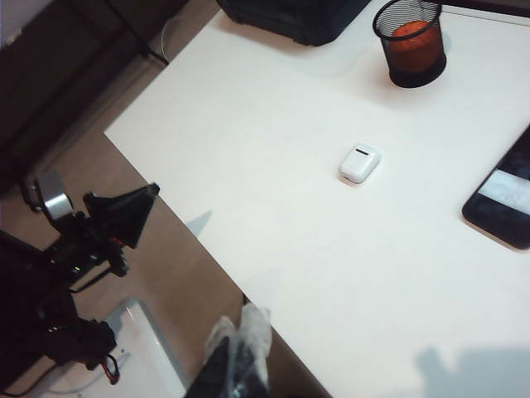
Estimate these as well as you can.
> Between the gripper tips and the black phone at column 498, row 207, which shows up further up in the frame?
The black phone at column 498, row 207
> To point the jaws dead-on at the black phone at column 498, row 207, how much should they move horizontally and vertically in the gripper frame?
Right 10.2 in, down 5.9 in
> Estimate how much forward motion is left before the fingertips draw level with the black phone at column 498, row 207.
Around 11.8 in
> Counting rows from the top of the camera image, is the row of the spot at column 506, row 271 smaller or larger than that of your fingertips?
Smaller
